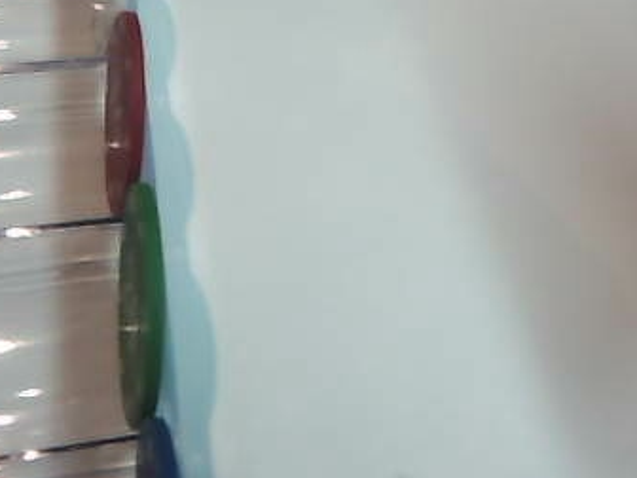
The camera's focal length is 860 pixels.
camera to pixel (71,101) distance pls
(Unit: cm) A rough figure will do.
Answer:
19 centimetres
nearer the camera? pixel (554,6) or pixel (12,105)
Answer:
pixel (12,105)
I'd like the distance from the camera to pixel (423,12). (Unit: cm) A rough figure will do.
Answer:
21 centimetres
